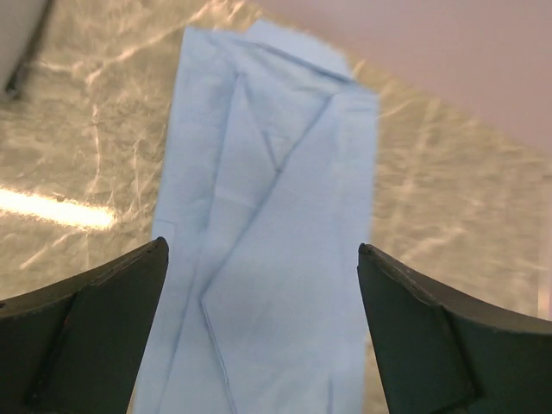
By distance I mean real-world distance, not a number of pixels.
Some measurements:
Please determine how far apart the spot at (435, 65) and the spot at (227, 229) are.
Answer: Close to 358 millimeters.
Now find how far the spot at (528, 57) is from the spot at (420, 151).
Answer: About 165 millimeters.
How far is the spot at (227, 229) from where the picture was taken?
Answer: Roughly 365 millimeters.
